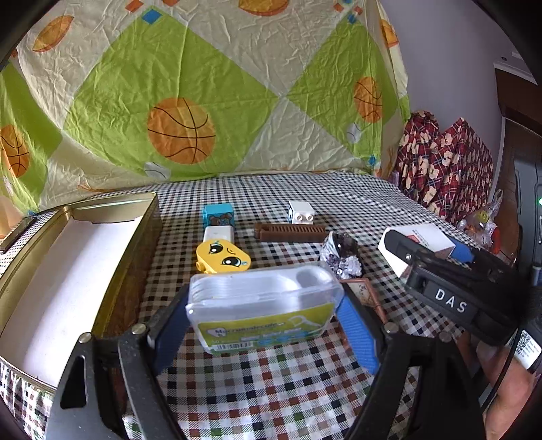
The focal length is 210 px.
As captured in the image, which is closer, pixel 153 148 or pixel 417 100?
pixel 153 148

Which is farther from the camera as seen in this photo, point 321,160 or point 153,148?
point 321,160

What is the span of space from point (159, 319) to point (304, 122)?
0.535 metres

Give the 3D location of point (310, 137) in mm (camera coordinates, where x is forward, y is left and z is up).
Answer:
(504, -121, 251)

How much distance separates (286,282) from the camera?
98mm

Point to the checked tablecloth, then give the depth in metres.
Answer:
(271, 382), 0.115 metres

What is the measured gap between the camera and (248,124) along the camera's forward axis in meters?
0.435

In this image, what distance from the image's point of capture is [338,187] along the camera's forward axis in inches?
18.88

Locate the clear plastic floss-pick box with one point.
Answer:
(262, 303)

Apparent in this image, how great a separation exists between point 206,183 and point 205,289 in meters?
0.412

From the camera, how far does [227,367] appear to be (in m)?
0.124

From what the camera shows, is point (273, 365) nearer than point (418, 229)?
Yes

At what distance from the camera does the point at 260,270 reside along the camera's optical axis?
0.104 metres

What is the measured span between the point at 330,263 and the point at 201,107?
404 millimetres

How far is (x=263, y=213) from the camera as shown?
1.125ft

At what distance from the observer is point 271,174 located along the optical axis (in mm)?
533

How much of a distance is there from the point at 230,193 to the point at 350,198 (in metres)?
0.264

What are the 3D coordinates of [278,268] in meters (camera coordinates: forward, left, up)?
(0.105, -0.007, -0.019)

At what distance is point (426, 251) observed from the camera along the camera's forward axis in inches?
4.31
